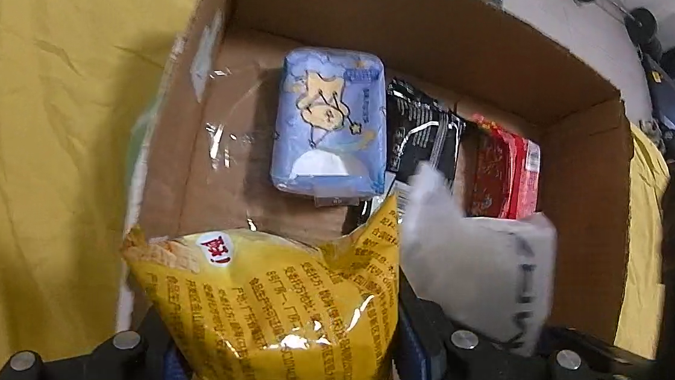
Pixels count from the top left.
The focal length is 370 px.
[request] If this photo were printed as a transparency, would the white pouch appear on the right or left when viewed face-down?
A. left
B. right
[reply] A
[request] Copying the photo's arrangement of the light blue packet at pixel (329, 133) and the white pouch onto a shelf, which side would the light blue packet at pixel (329, 133) occupy, left or right?
A. right
B. left
[reply] B
[request] Suppose the light blue packet at pixel (329, 133) is pushed on its left side, camera view. Does it slide toward the red packet at pixel (506, 171)?
A. yes
B. no
[reply] A
[request] Viewed upside down, would the red packet at pixel (506, 171) look lower in the photo than the white pouch?
A. yes
B. no
[reply] A
[request] Reading the image line by line, starting at the top like a page of text, which of the light blue packet at pixel (329, 133) or the white pouch comes later?
A. the light blue packet
B. the white pouch
[reply] B
[request] Would the white pouch need a longer hook than the red packet at pixel (506, 171) to pull it in to the camera?
A. yes
B. no
[reply] B
